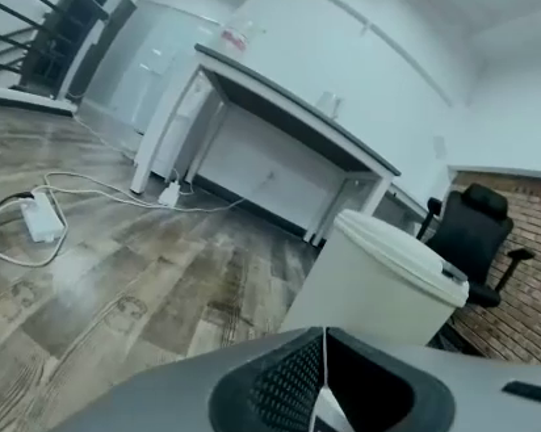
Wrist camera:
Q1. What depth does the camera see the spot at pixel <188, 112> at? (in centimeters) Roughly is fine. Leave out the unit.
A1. 127

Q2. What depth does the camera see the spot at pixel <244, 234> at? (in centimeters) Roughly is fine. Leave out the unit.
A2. 120

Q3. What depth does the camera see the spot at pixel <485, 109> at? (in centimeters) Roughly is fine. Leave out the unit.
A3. 118

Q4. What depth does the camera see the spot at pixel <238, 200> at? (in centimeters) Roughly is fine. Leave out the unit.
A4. 171

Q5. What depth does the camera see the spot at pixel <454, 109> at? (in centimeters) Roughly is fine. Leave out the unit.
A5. 145

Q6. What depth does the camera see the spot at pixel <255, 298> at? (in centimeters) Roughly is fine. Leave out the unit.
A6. 65

